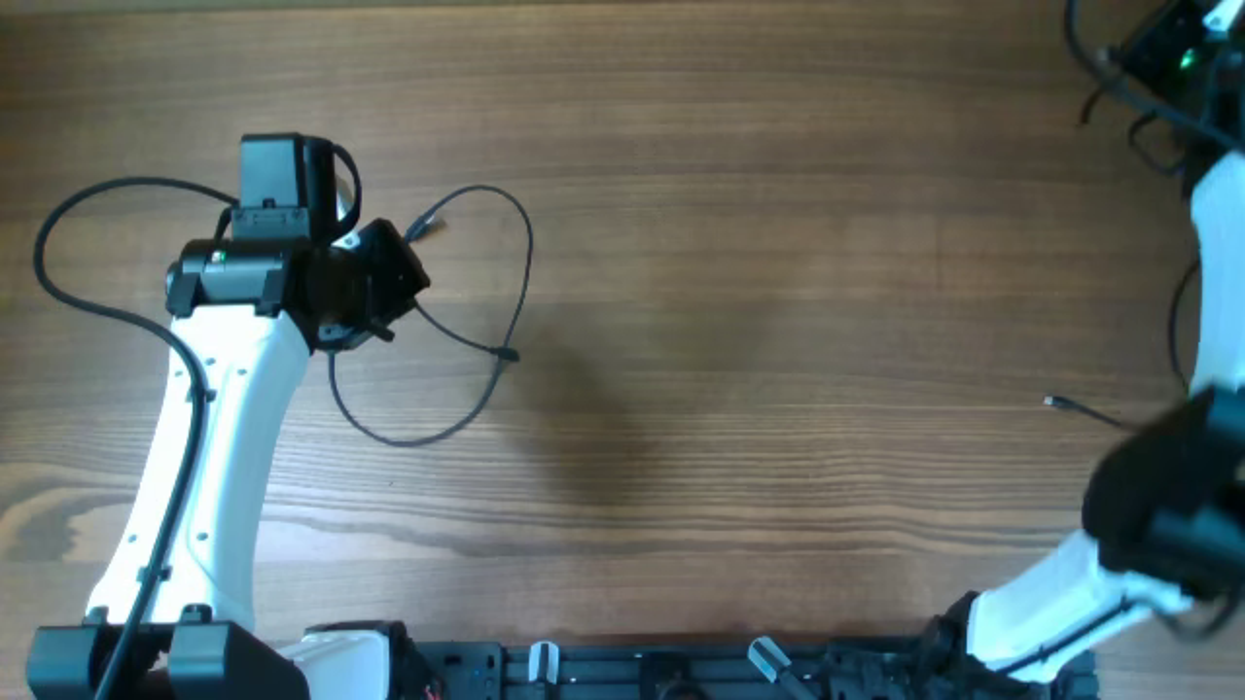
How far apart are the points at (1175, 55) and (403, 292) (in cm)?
60.8
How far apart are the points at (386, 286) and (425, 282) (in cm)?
3.0
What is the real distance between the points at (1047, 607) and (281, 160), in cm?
57.4
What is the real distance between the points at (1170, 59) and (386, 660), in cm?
74.9
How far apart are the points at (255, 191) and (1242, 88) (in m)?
0.61
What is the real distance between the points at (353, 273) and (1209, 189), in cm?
55.9
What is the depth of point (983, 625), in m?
0.66
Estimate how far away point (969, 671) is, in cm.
67.3
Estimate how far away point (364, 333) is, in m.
0.70
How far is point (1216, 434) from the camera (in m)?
0.43
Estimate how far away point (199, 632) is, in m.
0.40
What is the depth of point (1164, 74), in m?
0.67
